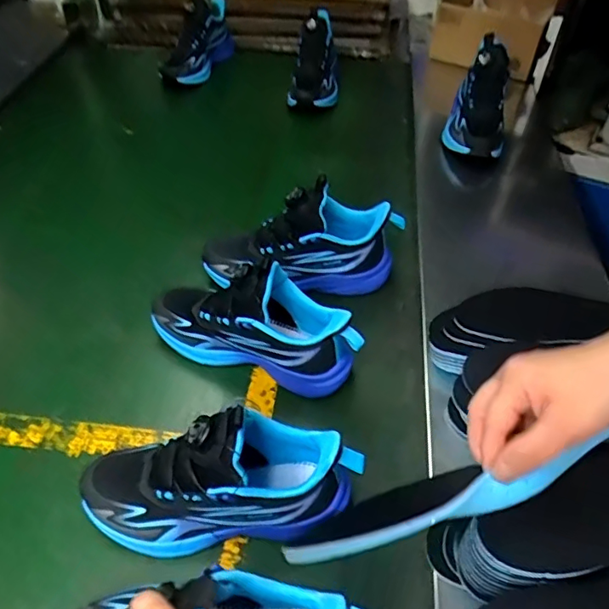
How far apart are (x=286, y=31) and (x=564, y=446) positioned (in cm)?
148.1

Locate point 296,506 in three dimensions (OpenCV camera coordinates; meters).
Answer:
(-0.007, 0.167, 0.437)

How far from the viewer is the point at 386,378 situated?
23.98 inches

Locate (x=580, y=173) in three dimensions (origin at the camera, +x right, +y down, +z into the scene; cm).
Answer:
(65.4, -31.1, 124.9)

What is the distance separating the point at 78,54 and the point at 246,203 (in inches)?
22.60

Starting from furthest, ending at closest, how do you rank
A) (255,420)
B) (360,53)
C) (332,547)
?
(360,53)
(255,420)
(332,547)

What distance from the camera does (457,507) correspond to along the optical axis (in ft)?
1.070

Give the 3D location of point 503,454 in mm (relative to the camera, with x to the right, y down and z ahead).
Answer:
(123, 92, 325)

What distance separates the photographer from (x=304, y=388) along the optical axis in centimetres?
58.1

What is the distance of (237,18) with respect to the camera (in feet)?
5.355

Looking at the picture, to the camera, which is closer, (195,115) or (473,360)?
(473,360)

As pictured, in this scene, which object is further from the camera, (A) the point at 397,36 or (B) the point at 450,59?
(A) the point at 397,36

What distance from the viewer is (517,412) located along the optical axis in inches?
12.68

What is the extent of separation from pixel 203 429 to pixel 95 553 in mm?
176

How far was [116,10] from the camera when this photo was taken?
1542 mm

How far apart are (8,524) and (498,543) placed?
42.9 cm

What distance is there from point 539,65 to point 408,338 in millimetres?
900

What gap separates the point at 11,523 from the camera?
48.9cm

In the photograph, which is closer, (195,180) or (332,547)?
(332,547)

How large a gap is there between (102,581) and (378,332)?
387 millimetres

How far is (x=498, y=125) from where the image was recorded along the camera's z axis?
89.0 centimetres

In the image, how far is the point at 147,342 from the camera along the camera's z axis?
0.654 m

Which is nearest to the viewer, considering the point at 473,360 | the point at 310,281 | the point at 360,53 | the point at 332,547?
the point at 332,547
